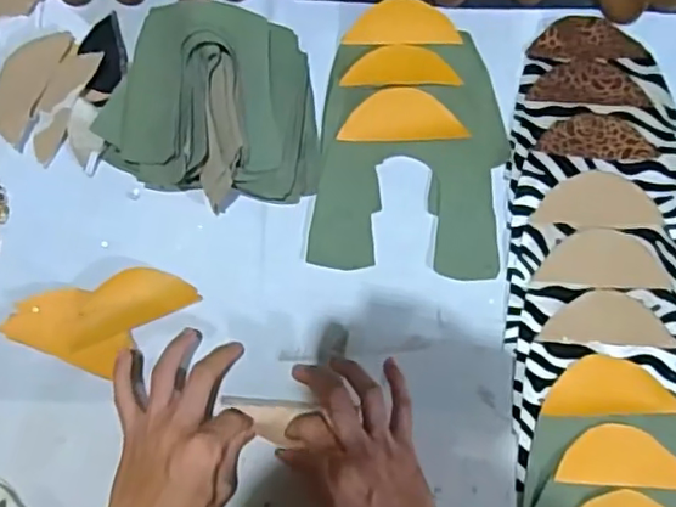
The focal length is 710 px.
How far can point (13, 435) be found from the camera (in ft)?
1.789

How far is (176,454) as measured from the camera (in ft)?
1.560

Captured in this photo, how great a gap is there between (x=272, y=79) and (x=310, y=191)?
99mm

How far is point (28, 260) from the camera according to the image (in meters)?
0.582

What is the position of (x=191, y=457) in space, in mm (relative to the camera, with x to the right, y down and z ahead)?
(-99, 136, 478)

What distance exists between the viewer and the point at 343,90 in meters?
0.625

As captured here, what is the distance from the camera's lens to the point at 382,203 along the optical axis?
0.609 meters

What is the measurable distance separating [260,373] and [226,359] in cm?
4.3

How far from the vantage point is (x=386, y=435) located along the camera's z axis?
1.678 ft

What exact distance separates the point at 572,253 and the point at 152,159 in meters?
0.356

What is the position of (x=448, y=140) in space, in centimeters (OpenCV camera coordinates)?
(9.4, -9.9, 62.3)

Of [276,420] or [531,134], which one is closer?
[276,420]

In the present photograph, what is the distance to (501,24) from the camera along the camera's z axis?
645 millimetres

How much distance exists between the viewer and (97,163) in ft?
1.946

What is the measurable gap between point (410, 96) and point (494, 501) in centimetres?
33.3

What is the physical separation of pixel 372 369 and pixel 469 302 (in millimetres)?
98

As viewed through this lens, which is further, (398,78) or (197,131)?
(398,78)

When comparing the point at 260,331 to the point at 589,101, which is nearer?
the point at 260,331

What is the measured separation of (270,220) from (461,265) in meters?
0.164

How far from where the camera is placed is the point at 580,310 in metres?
0.599

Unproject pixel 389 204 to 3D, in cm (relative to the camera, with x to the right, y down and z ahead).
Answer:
(4.3, -4.2, 60.8)
